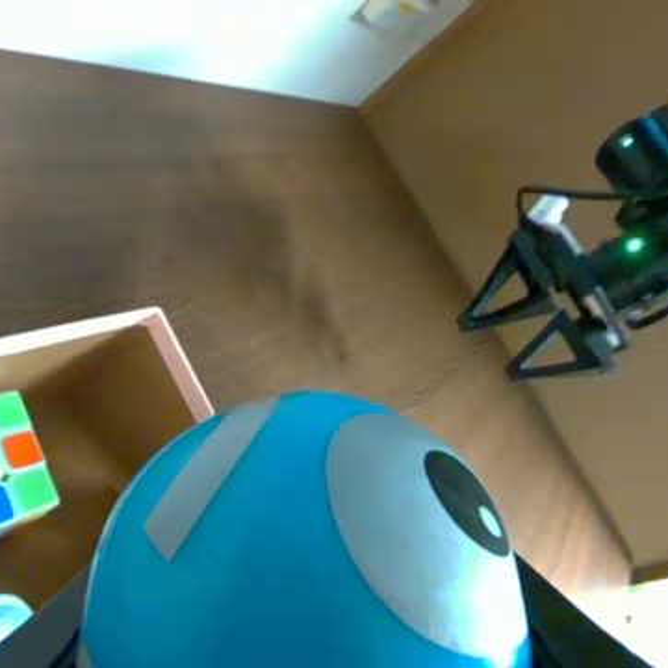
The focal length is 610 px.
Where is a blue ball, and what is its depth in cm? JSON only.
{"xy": [303, 548], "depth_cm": 5.5}
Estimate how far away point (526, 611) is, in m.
0.064
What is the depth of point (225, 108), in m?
0.653
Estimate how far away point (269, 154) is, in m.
0.678
